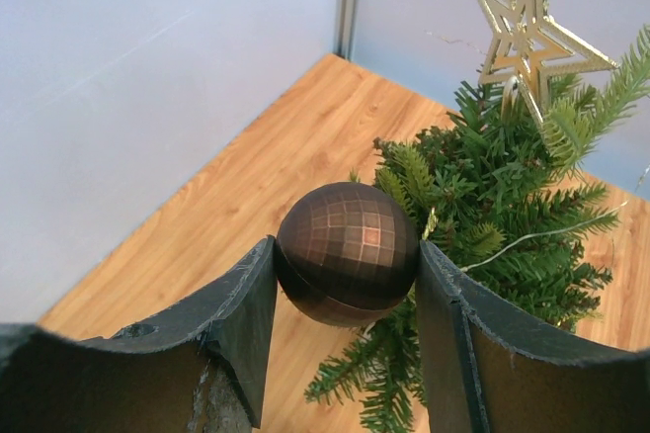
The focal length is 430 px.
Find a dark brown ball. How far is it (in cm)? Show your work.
Position in the image: (348, 240)
Opposite edges: (346, 182), (346, 326)
Apparent size = 326 - 182 = 144 px
True size ~ 4.5 cm
Distance from the camera = focal length * true size / apparent size = 430 * 4.5 / 144 = 13.4 cm
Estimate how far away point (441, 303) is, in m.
0.102
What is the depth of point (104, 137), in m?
0.470
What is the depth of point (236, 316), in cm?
8.5
